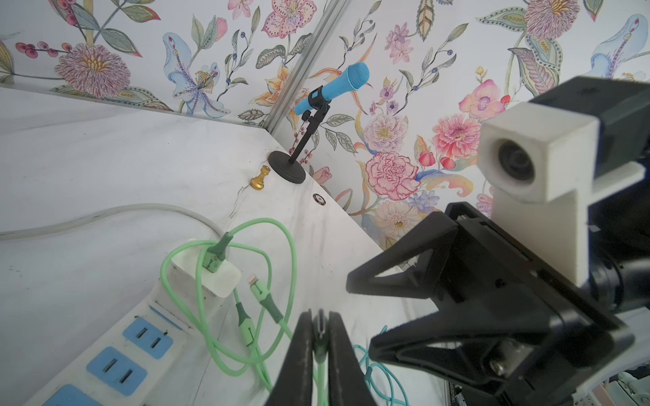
[request] What lateral offset separates the white power strip @ (120, 367) from the gripper's fingertips?
a. 13.8 centimeters to the left b. 13.8 centimeters to the right
[reply] a
[request] Determine if the end effector, advanced 16 centimeters along its pointing direction, would still be short of the gold pawn.
a. Yes b. No
[reply] a
[request] how far forward along the tool axis is the white power strip @ (120, 367) relative to the finger tips
In centimeters, please.
[reply] 2.8 centimeters
